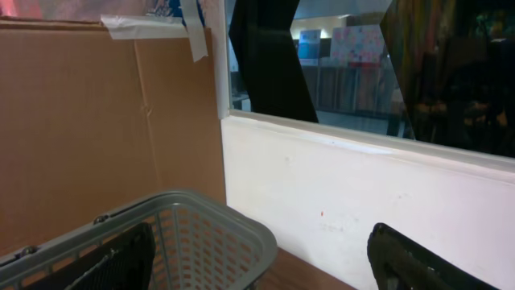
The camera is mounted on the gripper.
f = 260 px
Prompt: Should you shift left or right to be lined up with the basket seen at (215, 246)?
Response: left

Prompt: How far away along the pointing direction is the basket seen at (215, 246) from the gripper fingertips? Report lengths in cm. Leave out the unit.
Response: 29.1

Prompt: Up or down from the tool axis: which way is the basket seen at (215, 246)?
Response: down

